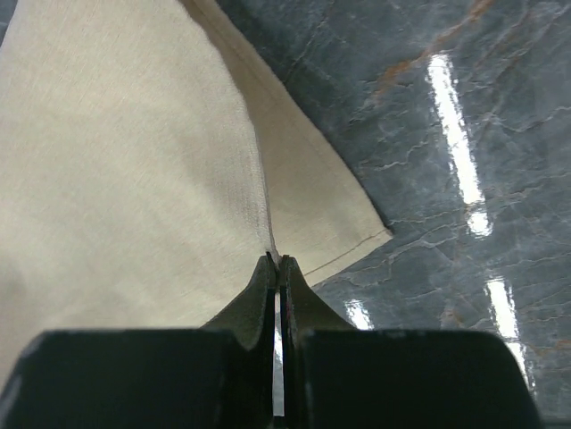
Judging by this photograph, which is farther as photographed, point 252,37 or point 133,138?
point 133,138

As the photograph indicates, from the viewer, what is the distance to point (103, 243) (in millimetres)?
276

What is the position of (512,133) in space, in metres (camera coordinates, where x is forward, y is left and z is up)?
(0.177, -0.117, 0.042)

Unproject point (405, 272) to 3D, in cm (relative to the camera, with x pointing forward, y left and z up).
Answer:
(23.4, -8.2, -3.8)

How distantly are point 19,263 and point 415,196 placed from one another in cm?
33.2

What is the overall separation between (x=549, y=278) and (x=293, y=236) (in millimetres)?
159

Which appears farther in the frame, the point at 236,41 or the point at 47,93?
the point at 47,93

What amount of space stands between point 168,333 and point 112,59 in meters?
0.224

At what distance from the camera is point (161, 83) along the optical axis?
0.678 feet

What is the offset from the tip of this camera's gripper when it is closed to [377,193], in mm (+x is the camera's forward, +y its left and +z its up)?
(64, -59, 34)

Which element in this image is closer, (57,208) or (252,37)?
(252,37)

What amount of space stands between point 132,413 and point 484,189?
209 millimetres

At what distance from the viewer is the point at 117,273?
28.4cm

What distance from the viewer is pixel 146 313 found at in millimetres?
289

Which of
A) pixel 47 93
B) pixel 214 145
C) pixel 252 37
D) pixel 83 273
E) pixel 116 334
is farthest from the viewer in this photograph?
pixel 83 273

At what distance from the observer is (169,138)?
21.9 centimetres

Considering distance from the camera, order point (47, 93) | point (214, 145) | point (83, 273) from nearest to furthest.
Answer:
point (214, 145) → point (47, 93) → point (83, 273)

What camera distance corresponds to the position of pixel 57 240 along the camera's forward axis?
0.941 ft

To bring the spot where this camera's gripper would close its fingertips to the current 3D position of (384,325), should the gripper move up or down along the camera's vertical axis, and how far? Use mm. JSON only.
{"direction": "down", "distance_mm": 62}

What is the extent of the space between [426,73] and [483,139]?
4.6 cm

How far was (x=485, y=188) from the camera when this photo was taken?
0.193 metres

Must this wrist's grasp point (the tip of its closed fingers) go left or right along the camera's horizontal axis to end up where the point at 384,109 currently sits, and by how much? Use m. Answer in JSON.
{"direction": "right", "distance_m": 0.056}

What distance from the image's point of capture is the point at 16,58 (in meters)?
0.229

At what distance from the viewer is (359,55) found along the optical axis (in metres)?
0.180

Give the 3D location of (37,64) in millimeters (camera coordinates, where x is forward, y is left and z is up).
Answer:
(226, 161, 98)

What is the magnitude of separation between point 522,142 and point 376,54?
88mm

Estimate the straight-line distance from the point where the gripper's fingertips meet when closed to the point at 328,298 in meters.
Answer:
0.127
